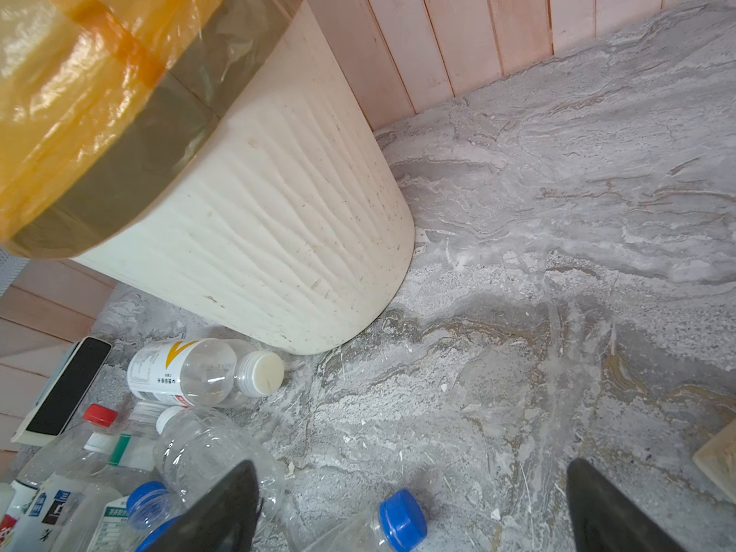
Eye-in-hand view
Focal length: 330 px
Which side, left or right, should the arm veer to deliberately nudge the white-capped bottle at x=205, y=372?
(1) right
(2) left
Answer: 2
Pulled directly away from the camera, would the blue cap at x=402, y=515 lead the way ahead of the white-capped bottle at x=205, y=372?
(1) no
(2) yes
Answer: 1
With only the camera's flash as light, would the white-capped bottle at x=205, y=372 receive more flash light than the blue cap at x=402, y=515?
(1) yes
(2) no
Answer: 2
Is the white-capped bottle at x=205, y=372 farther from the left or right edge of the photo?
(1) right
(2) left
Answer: 1
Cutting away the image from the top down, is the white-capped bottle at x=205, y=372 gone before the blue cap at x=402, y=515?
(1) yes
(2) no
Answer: 1
